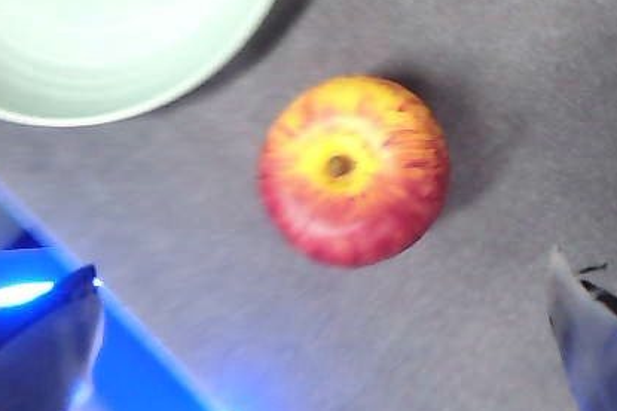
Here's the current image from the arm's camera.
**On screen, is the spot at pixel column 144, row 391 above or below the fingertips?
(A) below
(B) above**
A

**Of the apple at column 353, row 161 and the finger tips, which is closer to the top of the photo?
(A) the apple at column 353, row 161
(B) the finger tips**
A

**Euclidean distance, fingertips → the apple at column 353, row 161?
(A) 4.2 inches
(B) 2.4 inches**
A

